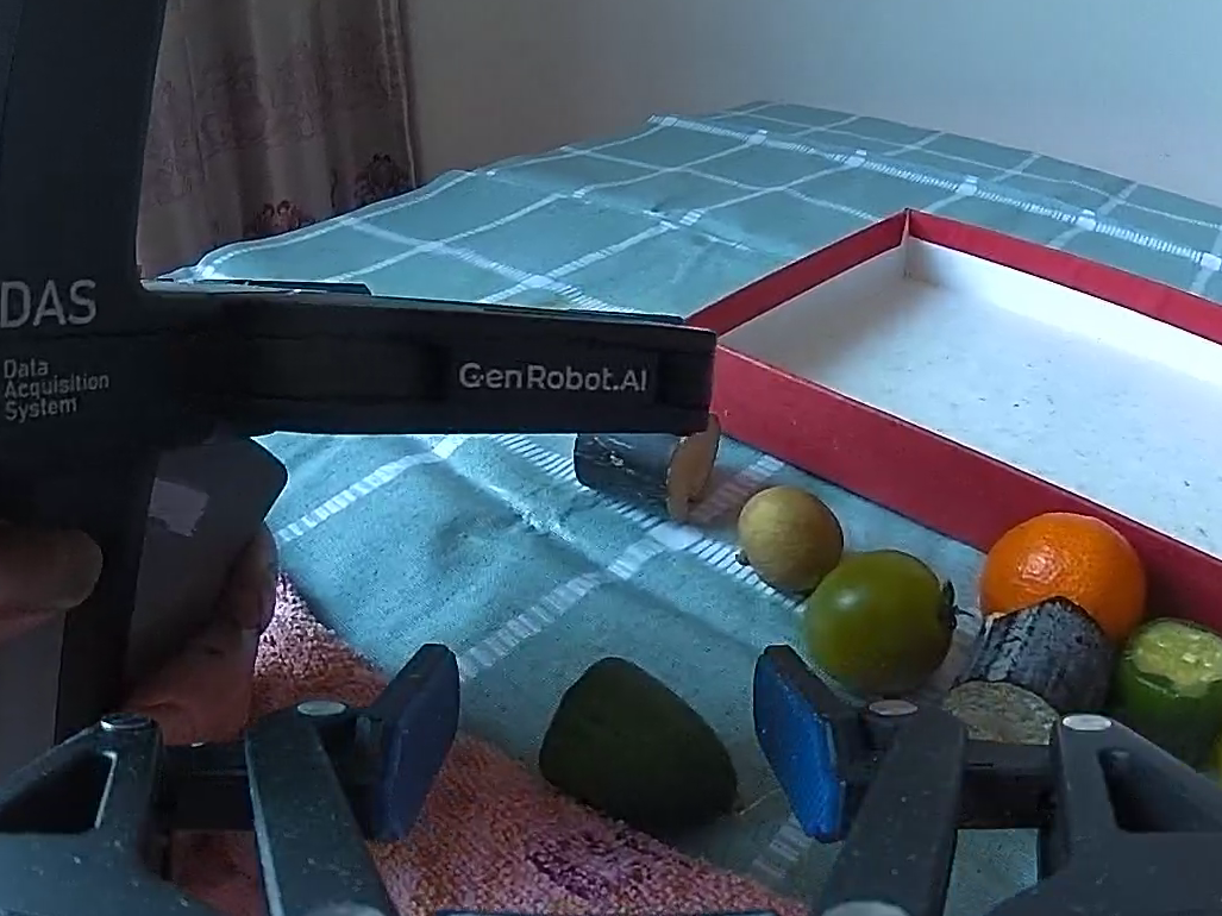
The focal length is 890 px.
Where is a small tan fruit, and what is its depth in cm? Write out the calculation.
Location: (789, 538)
Edge pixels: (754, 572), (819, 499)
Span in pixels = √((819 − 754)² + (572 − 499)²) = 98 px
Actual span ≈ 2.6 cm
Depth = focal length × actual span / span in pixels = 890 × 2.6 / 98 = 23.6 cm
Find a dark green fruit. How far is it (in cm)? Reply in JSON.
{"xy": [634, 761], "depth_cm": 17.0}
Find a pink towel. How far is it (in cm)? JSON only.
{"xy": [497, 803], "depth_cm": 17.4}
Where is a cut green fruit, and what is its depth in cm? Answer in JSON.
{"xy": [1182, 672], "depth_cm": 16.6}
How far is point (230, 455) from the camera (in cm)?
17.2
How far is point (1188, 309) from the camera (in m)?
0.329
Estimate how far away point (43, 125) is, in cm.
9.2
